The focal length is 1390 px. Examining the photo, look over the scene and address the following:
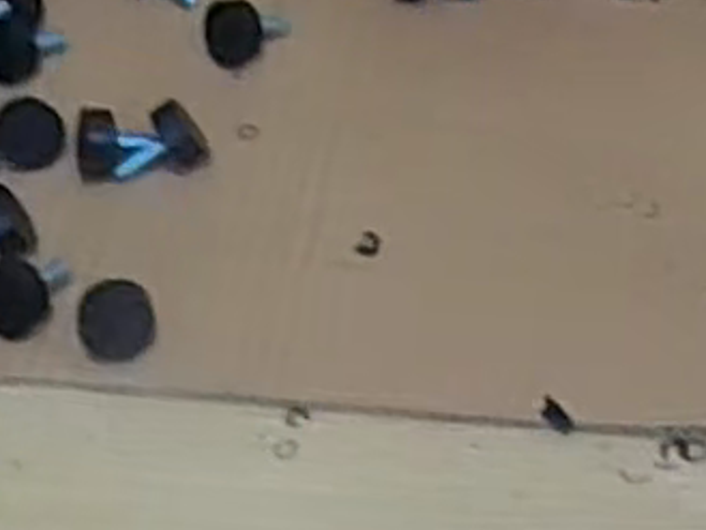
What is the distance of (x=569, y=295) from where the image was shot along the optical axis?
0.464 meters

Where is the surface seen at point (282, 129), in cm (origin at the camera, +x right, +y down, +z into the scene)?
(-2.7, -5.1, 53.2)

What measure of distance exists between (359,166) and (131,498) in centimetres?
15.5

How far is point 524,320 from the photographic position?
458 millimetres

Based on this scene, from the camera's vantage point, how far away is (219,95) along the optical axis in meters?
0.549

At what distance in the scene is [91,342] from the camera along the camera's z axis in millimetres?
455

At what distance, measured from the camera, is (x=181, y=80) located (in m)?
0.556

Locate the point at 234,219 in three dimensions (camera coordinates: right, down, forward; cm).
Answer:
(-4.2, -1.6, 49.7)

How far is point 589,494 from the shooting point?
16.44 inches

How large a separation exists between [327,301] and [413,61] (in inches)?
5.13

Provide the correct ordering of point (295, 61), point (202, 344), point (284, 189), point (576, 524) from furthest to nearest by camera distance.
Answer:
point (295, 61) → point (284, 189) → point (202, 344) → point (576, 524)

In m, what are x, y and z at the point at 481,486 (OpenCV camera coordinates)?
(0.039, 0.067, 0.422)

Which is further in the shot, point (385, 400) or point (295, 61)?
point (295, 61)

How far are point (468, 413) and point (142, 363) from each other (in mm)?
107

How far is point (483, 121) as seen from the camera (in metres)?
0.522

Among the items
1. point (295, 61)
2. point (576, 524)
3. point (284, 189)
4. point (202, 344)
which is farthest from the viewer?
point (295, 61)

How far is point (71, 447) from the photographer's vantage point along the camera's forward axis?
43.6 cm

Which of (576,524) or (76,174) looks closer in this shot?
(576,524)

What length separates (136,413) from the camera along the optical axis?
1.458 ft

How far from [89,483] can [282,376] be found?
0.070 m

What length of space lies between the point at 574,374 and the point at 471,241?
0.065 metres

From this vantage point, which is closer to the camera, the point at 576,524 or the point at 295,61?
the point at 576,524

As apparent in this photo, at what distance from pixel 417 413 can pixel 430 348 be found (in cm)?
2.4
